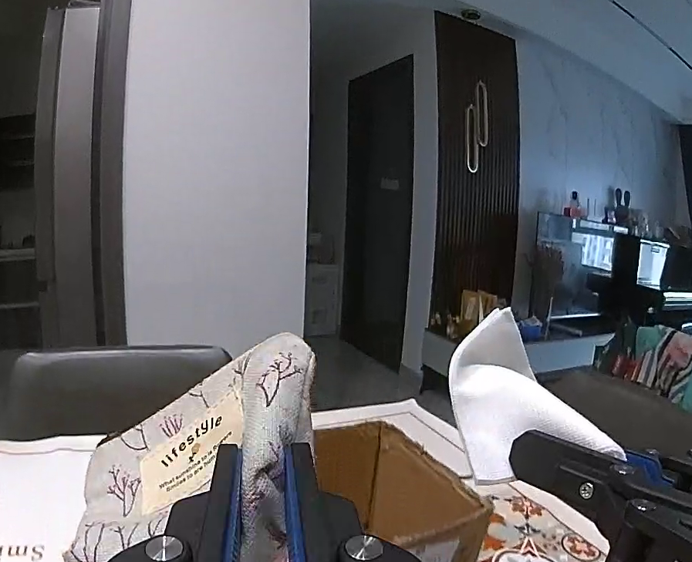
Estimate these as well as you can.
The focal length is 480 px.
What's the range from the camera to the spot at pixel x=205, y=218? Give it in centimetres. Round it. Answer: 139 centimetres.
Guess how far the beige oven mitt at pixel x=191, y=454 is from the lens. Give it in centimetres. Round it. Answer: 13 centimetres.
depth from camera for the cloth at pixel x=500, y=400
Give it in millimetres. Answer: 167 millimetres.
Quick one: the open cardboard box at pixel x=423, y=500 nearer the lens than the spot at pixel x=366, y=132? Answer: Yes.
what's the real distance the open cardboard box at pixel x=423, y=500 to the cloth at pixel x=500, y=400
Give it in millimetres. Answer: 202 millimetres.
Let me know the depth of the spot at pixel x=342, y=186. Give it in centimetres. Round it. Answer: 374 centimetres.
